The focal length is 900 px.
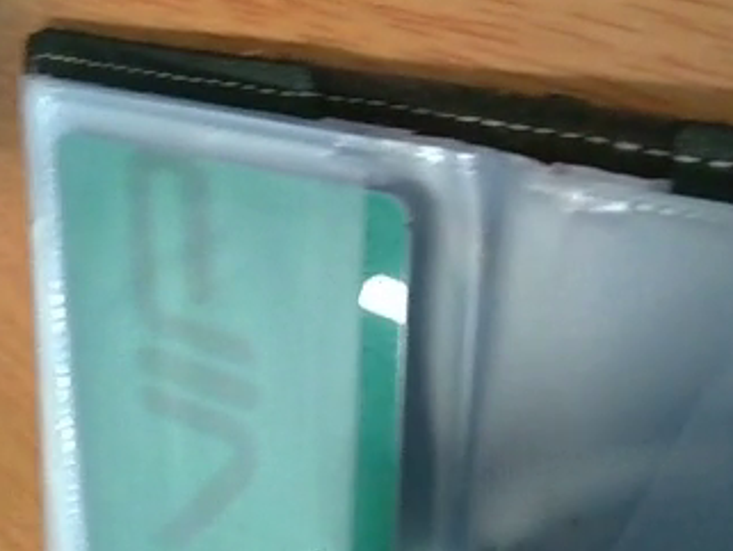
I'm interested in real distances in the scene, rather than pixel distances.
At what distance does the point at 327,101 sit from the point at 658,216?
0.040 meters

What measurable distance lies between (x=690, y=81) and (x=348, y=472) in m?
0.055

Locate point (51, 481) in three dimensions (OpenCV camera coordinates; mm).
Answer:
(-49, 32, 142)

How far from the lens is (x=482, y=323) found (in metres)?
0.089

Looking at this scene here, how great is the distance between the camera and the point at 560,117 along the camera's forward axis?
0.084 meters

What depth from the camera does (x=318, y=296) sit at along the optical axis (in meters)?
0.099

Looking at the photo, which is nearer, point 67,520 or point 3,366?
point 67,520

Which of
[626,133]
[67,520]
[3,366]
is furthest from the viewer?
[3,366]

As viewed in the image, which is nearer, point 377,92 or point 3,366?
point 377,92

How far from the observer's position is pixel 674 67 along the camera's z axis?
78mm

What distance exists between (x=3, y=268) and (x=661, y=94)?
120 mm

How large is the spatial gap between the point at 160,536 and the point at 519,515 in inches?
2.30

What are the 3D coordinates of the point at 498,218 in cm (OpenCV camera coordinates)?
(1.3, -0.5, 8.6)

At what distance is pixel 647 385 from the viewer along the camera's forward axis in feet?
0.263

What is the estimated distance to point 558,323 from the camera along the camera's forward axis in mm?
84

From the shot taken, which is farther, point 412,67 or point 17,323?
point 17,323

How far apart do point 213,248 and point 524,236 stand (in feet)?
0.130

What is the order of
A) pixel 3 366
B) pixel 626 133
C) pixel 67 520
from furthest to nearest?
pixel 3 366 > pixel 67 520 > pixel 626 133

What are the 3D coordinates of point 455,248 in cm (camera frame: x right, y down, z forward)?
(0.9, -0.3, 8.9)

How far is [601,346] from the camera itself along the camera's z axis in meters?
0.082

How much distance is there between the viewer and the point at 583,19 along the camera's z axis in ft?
0.271

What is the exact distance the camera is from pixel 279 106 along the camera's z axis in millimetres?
104

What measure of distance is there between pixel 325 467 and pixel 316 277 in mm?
23
